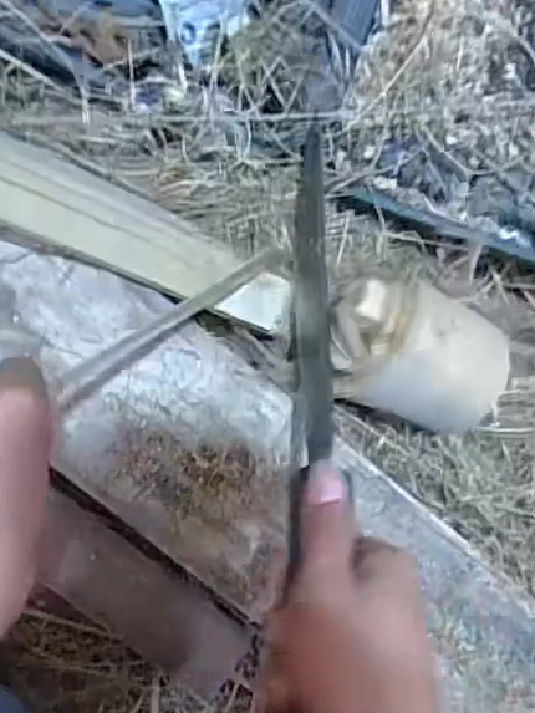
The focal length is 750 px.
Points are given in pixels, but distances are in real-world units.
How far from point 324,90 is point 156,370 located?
0.21 meters

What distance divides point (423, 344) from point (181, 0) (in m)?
0.25

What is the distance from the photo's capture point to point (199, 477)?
42.4cm

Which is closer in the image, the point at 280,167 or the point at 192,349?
the point at 192,349

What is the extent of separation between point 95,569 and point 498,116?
40.0cm

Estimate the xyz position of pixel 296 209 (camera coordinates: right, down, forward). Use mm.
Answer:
(18, -93, 495)

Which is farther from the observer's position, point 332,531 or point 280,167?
point 280,167

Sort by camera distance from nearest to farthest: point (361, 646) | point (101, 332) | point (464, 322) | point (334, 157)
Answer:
point (361, 646), point (101, 332), point (464, 322), point (334, 157)

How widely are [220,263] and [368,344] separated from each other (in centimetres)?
9.7

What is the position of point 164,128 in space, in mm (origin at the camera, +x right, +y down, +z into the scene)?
(-62, -136, 463)

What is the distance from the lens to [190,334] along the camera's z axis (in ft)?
1.40

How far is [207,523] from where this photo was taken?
1.393 ft

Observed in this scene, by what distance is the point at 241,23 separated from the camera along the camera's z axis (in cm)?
48.2

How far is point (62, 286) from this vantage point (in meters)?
0.41

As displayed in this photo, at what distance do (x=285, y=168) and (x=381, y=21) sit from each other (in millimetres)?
122

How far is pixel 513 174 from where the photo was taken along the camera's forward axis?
1.729 feet

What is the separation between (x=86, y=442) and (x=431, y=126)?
310 mm

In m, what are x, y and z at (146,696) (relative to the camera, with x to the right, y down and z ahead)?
(-0.080, 0.223, 0.475)

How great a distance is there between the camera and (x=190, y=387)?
1.397 ft

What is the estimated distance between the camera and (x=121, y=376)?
1.382ft

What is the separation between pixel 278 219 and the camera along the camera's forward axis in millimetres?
489

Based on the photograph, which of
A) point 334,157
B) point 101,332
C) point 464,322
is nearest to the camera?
point 101,332

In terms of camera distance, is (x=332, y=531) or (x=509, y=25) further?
(x=509, y=25)
